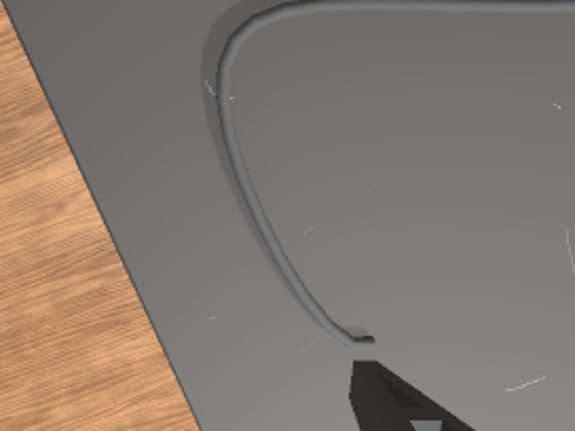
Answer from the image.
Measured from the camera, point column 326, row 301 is 35.5 cm away.
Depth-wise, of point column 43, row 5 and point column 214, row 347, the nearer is point column 43, row 5.
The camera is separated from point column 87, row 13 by 27.6 cm.
